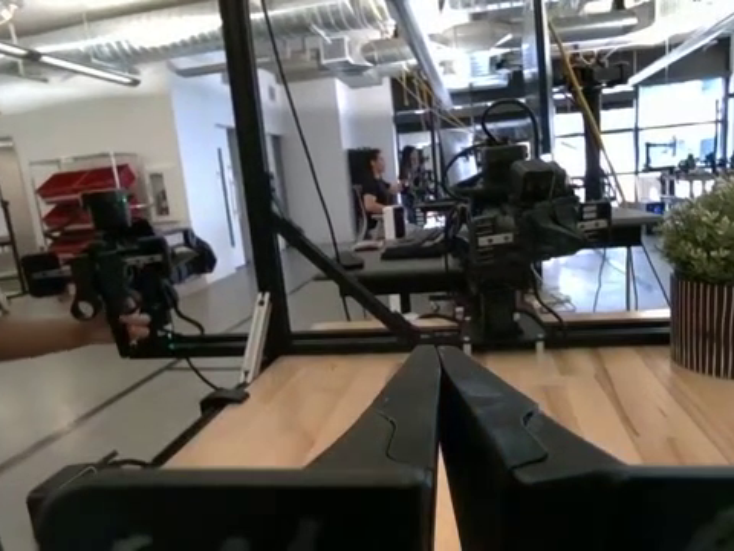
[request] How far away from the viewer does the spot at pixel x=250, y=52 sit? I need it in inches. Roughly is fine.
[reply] 29in
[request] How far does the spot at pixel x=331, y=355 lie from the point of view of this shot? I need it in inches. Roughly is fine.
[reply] 32in
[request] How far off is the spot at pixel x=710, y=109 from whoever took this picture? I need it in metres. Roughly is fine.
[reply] 4.51m
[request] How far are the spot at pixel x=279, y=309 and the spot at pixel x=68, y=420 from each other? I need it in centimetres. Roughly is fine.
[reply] 247cm
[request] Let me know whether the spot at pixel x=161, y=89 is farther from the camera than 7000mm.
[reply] No
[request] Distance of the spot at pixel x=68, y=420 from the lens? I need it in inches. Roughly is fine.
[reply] 106in
